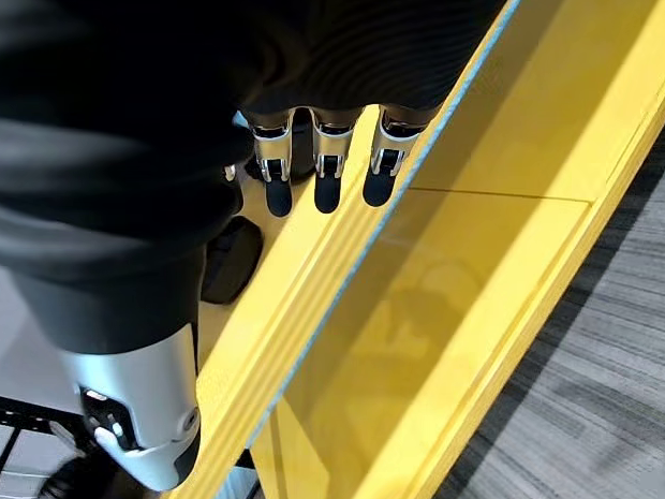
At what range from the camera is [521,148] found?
53.5 centimetres

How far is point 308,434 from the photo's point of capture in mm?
618

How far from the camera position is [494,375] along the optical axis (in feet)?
1.440

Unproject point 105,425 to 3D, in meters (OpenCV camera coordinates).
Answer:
(-0.053, 0.041, 0.074)

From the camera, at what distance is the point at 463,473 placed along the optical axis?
0.544m

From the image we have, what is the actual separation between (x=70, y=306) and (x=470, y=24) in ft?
0.308

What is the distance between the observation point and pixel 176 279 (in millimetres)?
65

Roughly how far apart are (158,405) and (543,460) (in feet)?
1.917

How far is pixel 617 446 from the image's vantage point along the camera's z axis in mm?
426

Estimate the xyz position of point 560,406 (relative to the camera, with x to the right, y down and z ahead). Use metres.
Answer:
(0.324, 0.224, 0.490)

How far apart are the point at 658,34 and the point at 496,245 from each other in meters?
0.326

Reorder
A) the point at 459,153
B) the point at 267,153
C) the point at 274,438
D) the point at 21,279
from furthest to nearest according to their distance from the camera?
1. the point at 274,438
2. the point at 459,153
3. the point at 267,153
4. the point at 21,279

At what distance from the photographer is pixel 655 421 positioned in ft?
1.343

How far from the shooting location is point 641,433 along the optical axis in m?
0.414

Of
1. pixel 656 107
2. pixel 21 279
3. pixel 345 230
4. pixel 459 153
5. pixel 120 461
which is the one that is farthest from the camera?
pixel 459 153

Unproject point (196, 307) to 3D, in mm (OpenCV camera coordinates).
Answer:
(-31, 13, 75)

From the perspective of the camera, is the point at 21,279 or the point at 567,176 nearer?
the point at 21,279

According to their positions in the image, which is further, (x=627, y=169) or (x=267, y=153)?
(x=627, y=169)

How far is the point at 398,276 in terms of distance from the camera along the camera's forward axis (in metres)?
0.608

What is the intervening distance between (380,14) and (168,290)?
6.5 cm

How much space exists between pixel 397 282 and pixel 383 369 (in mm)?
151

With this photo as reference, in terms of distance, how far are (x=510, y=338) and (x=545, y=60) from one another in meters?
0.446

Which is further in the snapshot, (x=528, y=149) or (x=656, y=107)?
(x=528, y=149)
